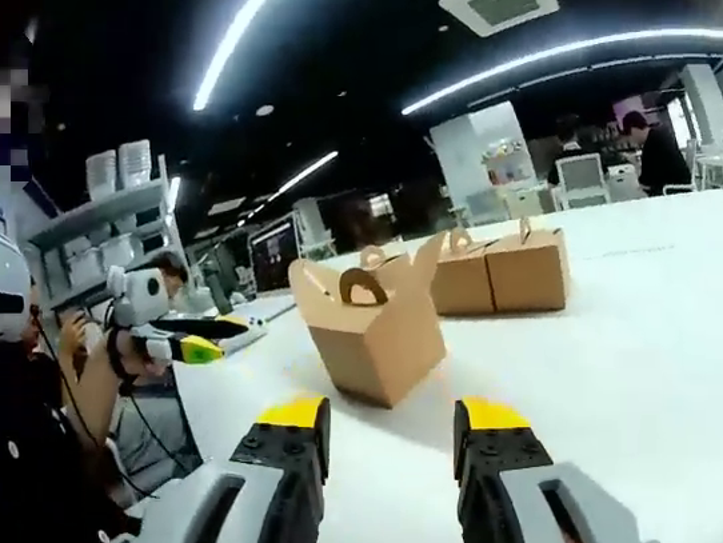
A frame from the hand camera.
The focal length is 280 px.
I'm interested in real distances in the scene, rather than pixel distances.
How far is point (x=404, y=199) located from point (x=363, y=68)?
2.85 meters
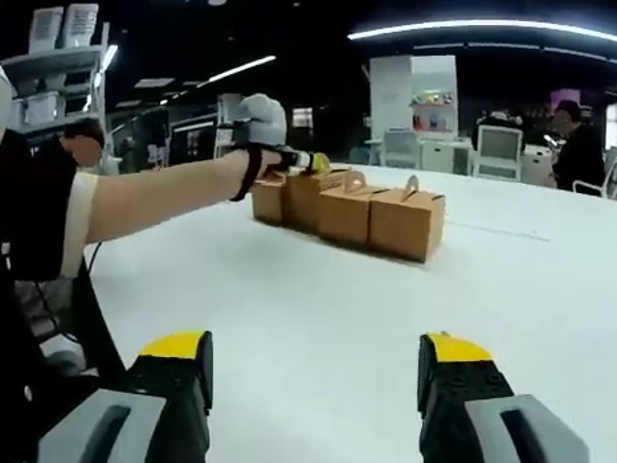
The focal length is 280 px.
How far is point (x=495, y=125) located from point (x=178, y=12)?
3.77 meters
